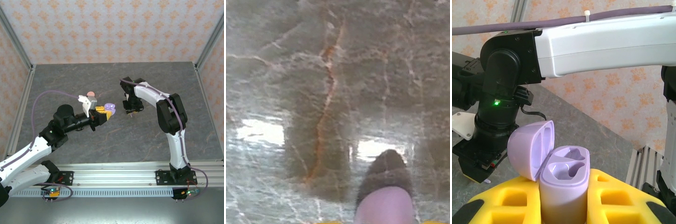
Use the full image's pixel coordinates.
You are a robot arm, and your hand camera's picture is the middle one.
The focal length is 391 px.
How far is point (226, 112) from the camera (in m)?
0.092
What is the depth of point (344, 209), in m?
0.104
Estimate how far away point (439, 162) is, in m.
0.097
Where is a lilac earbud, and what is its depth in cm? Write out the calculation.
Position in the image: (384, 223)
Edge pixels: (354, 214), (414, 214)
Span in the image = 414 − 354 = 60 px
Actual span ≈ 1.5 cm
Depth = focal length × actual span ÷ span in the image = 391 × 1.5 ÷ 60 = 9.8 cm
